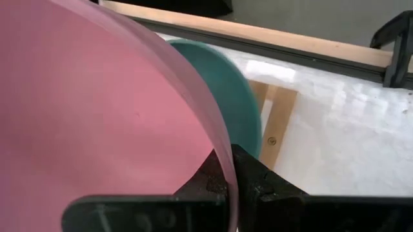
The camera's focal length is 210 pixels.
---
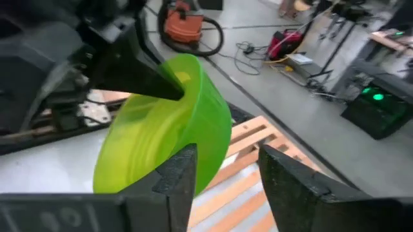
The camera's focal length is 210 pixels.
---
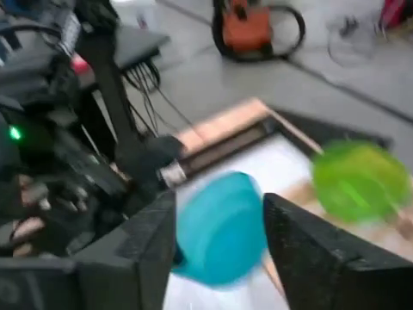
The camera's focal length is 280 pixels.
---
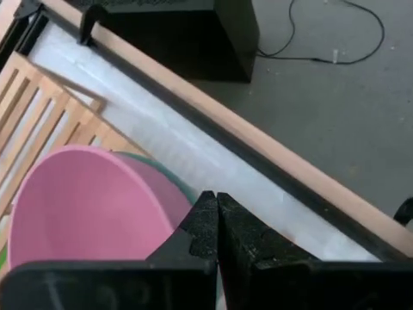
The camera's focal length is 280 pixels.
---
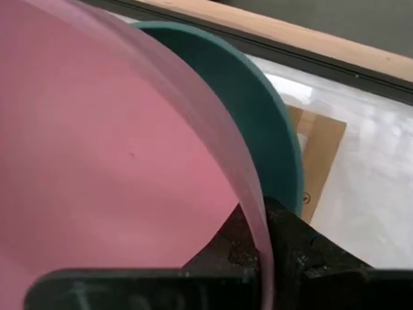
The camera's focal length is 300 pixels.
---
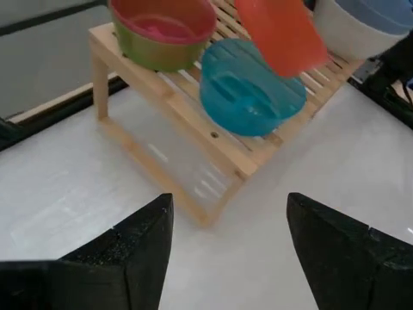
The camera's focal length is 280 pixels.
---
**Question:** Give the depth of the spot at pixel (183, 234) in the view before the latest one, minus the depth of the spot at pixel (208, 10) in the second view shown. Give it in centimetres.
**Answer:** -445.2 centimetres

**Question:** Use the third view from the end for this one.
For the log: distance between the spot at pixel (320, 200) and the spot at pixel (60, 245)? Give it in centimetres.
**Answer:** 29.2 centimetres

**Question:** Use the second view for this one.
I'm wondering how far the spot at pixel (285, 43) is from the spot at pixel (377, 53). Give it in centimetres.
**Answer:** 122.3 centimetres

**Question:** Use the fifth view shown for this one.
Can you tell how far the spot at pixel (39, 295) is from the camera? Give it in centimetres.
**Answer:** 3.7 centimetres

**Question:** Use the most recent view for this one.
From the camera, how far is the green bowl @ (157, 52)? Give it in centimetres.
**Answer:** 29.5 centimetres

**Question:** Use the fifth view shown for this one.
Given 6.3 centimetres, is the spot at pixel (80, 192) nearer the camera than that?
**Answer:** no

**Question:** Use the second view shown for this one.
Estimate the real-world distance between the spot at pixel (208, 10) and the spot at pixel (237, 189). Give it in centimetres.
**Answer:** 494.1 centimetres

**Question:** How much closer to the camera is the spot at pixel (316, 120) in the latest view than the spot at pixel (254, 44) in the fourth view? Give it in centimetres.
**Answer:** 61.3 centimetres

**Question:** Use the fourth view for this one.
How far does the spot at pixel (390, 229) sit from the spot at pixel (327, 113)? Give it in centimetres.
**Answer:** 97.2 centimetres

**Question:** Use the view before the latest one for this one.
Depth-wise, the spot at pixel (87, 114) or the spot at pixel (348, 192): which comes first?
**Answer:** the spot at pixel (87, 114)

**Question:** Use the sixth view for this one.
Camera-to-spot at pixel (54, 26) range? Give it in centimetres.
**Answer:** 186.8 centimetres

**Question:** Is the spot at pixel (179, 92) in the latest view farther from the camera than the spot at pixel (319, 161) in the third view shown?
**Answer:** no

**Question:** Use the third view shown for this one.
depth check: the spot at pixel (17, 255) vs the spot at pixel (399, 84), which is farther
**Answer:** the spot at pixel (399, 84)

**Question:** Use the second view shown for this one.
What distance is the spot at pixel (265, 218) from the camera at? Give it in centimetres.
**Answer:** 26.5 centimetres

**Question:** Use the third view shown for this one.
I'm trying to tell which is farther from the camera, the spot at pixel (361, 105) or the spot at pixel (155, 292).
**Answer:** the spot at pixel (361, 105)

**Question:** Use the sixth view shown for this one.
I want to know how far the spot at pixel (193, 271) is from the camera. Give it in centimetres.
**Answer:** 38.6 centimetres

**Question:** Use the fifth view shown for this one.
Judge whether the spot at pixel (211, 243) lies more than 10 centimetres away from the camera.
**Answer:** no

